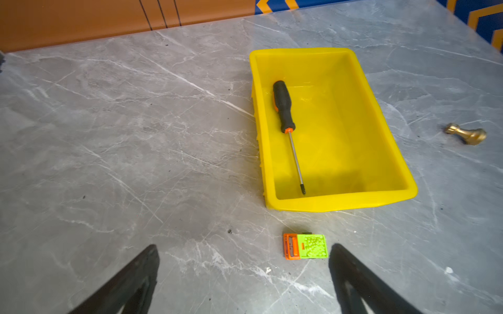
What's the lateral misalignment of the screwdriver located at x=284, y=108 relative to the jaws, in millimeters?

Right by 69mm

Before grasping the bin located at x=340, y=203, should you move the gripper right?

Yep

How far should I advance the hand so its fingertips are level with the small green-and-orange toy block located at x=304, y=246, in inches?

Approximately 3.3in

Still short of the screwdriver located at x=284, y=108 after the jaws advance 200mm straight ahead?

Yep

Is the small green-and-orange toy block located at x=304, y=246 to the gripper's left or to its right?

Right

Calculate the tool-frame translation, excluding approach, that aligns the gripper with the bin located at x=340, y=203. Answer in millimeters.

Right by 106mm, down by 46mm

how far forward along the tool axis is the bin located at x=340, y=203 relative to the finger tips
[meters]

Approximately 0.089m

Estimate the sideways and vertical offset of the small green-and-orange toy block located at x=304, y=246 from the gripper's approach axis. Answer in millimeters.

Right by 74mm, down by 106mm

